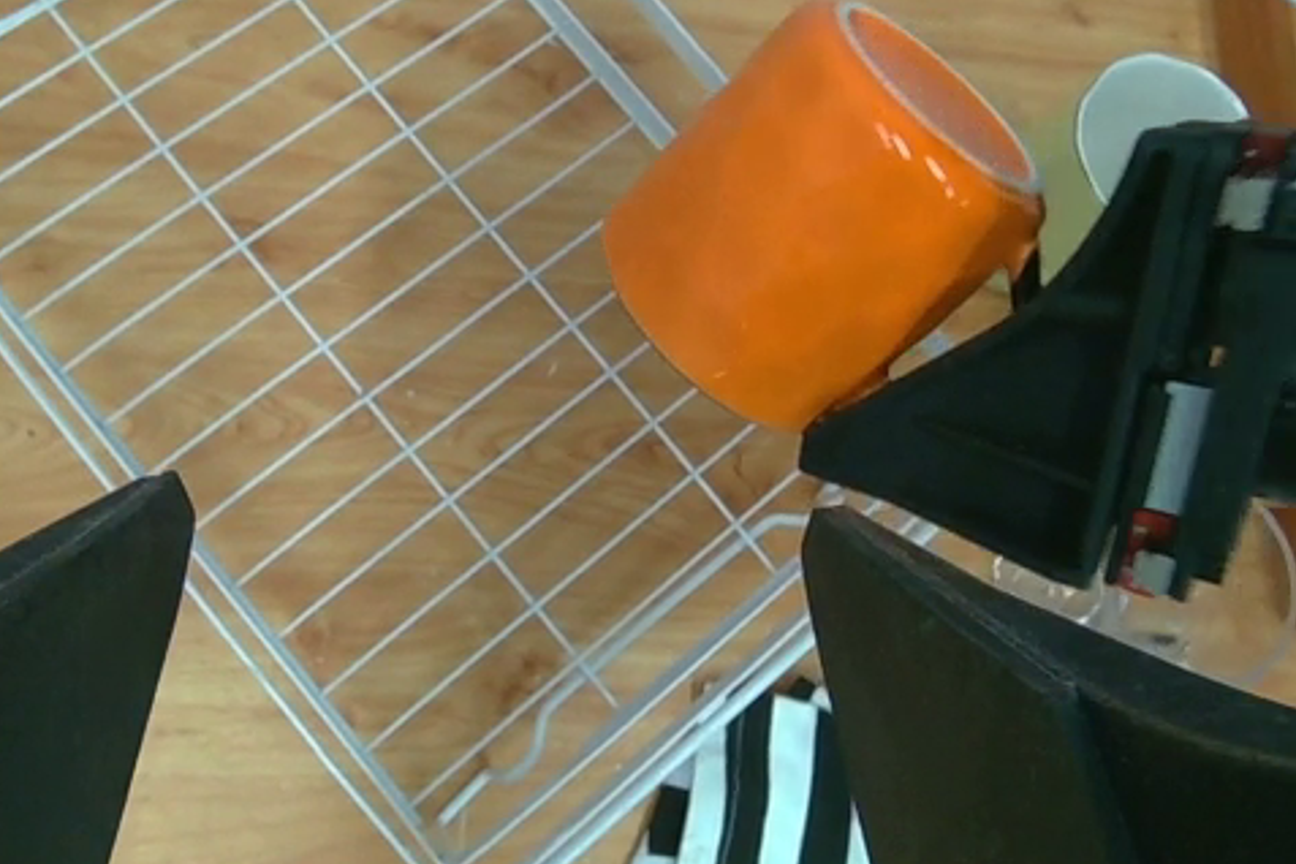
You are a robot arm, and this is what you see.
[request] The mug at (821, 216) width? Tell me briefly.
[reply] The width across the mug at (821, 216) works out to 10.4 cm.
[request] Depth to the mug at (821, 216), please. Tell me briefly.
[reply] The mug at (821, 216) is at a depth of 24.9 cm.
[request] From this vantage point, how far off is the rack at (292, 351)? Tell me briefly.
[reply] In camera coordinates, the rack at (292, 351) has a depth of 46.6 cm.
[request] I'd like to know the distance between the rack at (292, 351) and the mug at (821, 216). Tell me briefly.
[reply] The estimated distance from the mug at (821, 216) to the rack at (292, 351) is 27.5 cm.
